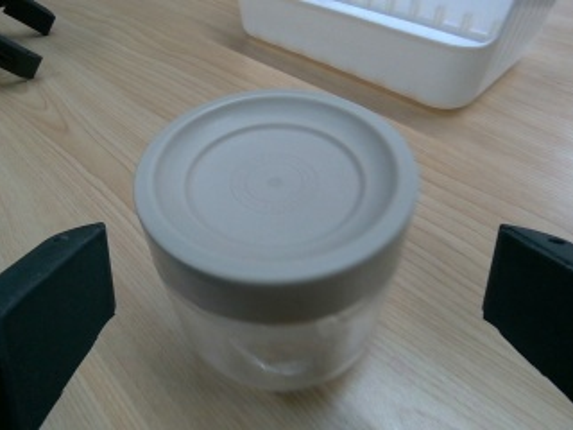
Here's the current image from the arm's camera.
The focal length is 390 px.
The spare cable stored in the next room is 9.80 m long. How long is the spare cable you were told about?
The spare cable is 9.80 m long.
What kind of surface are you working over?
It is a light brown surface with a wood-grain pattern.
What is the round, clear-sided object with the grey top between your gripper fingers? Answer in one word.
Jar
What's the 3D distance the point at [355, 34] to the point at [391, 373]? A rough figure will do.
approx. 22 centimetres
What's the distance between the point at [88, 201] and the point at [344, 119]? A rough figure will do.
approx. 17 centimetres
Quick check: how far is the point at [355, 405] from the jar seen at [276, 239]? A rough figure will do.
approx. 9 centimetres
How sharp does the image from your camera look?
The image looks a little soft and grainy rather than crisp.
